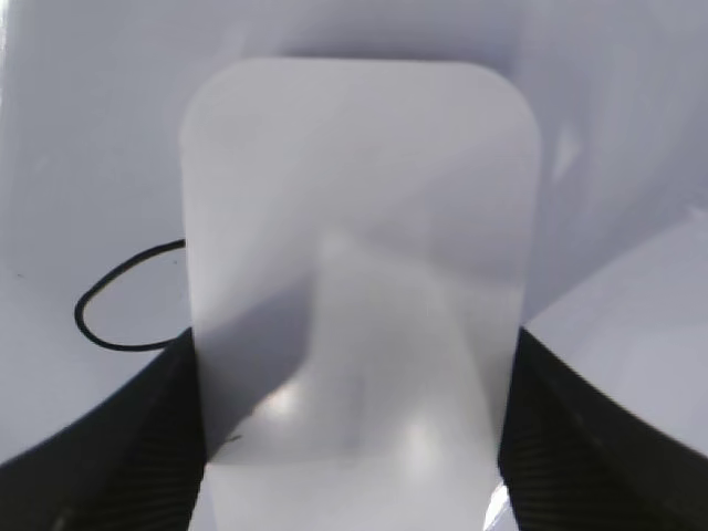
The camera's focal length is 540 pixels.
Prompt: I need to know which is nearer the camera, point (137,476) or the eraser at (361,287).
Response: Point (137,476) is closer.

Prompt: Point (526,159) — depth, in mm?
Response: 91 millimetres from the camera.

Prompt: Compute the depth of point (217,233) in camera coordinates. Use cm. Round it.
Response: About 9 centimetres.

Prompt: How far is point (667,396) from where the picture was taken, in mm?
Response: 146 millimetres from the camera.

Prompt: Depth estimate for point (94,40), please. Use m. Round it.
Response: Roughly 0.12 metres.

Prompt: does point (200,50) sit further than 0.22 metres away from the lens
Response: No

